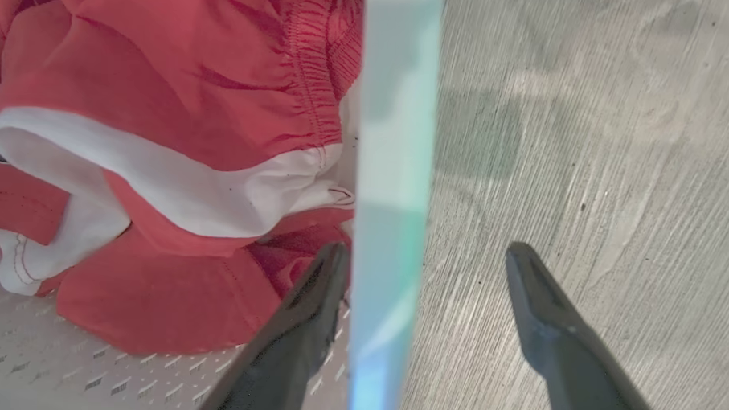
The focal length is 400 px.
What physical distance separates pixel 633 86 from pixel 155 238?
221 mm

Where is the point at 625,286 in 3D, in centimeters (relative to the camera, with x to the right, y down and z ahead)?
(14.8, 4.7, 20.9)

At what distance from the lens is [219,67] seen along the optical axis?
0.528ft

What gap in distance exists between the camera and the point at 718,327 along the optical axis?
20.2 centimetres

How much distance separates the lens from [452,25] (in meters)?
0.187

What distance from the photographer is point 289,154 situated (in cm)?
17.0

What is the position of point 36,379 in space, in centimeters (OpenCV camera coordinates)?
(-12.8, 6.8, 17.0)

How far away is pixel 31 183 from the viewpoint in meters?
0.193

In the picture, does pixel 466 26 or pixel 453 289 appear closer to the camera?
pixel 466 26

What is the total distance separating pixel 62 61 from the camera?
0.142 meters

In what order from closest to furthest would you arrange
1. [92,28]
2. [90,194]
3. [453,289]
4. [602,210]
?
[92,28]
[90,194]
[602,210]
[453,289]

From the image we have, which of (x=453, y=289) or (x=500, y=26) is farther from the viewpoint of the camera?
(x=453, y=289)

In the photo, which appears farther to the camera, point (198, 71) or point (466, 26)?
point (466, 26)

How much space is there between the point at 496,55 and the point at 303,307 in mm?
160

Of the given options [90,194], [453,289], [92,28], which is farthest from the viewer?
[453,289]

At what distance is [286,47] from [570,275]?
0.189 metres

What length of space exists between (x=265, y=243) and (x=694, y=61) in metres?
0.223

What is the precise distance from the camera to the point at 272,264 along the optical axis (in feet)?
0.629

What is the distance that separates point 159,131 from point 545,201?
0.593ft

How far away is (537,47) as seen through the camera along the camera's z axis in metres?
0.181

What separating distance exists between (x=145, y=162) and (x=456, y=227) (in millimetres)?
151

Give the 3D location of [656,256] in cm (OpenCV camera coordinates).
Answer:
(16.0, 2.9, 19.9)

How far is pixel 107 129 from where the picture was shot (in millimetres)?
139
